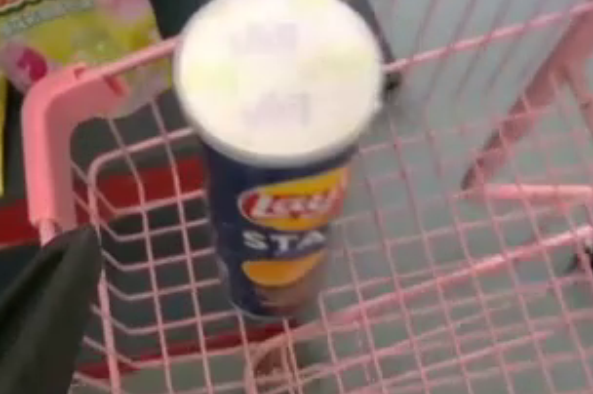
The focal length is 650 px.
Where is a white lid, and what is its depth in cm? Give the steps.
Position in the image: (277, 53)
Endpoints: (174, 75), (381, 75)
Apparent size = 381 - 174 = 207 px
Actual size ≈ 6.5 cm
Depth = focal length · actual size / apparent size = 650 · 6.5 / 207 = 20.4 cm
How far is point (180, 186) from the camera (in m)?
0.537
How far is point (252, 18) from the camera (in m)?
0.208
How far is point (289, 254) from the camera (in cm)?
28.5
